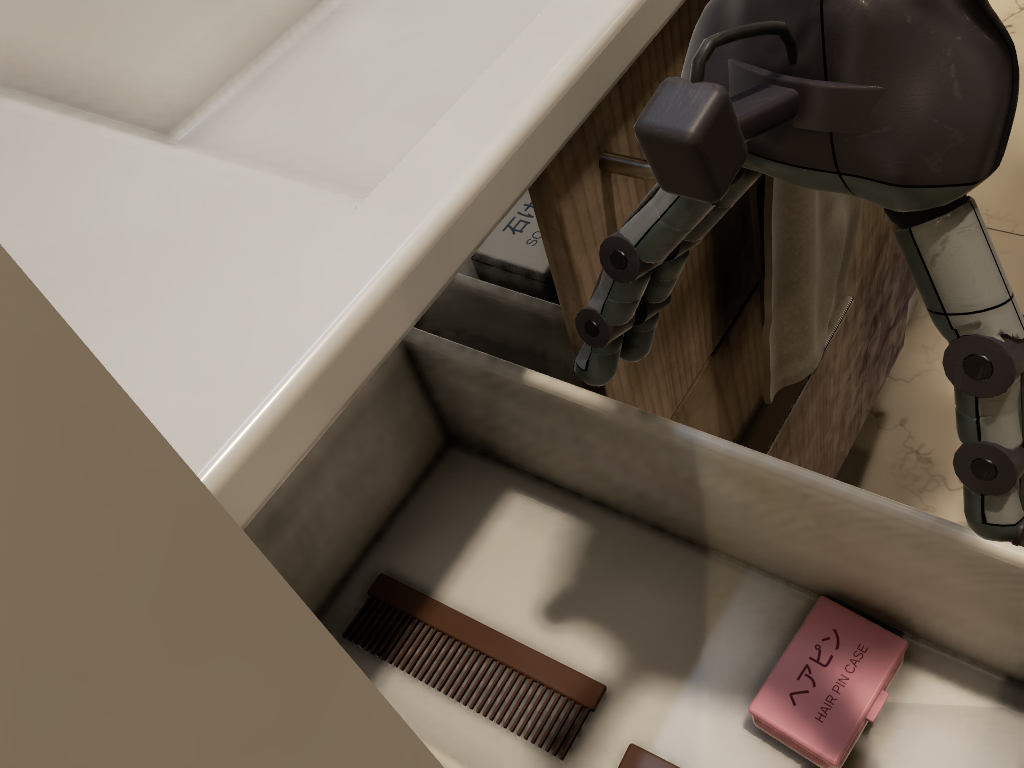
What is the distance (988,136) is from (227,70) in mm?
497

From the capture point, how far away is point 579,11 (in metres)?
0.412

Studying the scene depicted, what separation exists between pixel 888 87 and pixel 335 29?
48.0cm

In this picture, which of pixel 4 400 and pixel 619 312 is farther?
pixel 619 312

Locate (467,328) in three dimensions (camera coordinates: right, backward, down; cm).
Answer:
(-2.8, -60.9, -3.4)

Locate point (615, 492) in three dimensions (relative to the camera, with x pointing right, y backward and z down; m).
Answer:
(0.057, -0.541, 0.060)

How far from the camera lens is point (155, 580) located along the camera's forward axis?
0.085 metres

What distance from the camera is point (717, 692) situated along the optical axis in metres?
0.480

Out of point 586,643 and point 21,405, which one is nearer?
point 21,405

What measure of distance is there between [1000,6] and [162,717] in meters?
1.932

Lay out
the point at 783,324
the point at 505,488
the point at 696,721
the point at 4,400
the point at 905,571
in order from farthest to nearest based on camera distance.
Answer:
the point at 783,324 → the point at 505,488 → the point at 696,721 → the point at 905,571 → the point at 4,400

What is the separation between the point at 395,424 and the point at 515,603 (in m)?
0.123

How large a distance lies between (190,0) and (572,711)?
47.2 cm

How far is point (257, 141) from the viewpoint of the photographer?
580 millimetres

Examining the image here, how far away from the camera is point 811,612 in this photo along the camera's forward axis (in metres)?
0.476

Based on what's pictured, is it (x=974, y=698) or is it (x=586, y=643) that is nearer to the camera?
(x=974, y=698)

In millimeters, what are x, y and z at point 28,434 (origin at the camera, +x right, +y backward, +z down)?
(-35, -71, 4)

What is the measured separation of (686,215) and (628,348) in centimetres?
8.6

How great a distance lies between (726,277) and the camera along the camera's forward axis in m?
0.627

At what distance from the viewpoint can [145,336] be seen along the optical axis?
34.3cm

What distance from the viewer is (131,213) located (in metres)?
0.394

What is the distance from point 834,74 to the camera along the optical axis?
0.249 m

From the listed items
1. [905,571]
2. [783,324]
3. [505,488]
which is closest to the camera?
[905,571]
